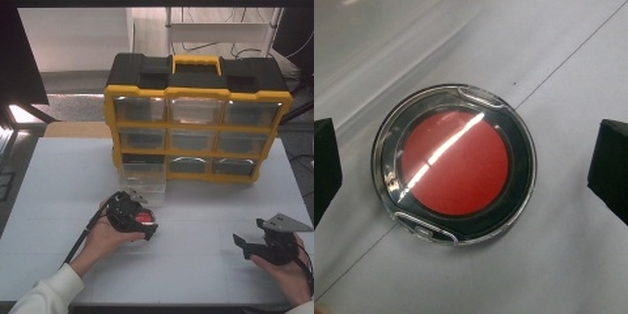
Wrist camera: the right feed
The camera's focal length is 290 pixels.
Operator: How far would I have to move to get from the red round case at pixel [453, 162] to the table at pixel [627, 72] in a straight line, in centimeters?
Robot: about 9.3 centimeters
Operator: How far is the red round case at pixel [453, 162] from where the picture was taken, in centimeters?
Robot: about 10.9 centimeters
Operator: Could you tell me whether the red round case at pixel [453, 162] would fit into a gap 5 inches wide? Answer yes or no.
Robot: yes
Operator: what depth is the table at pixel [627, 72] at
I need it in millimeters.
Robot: about 130 millimeters
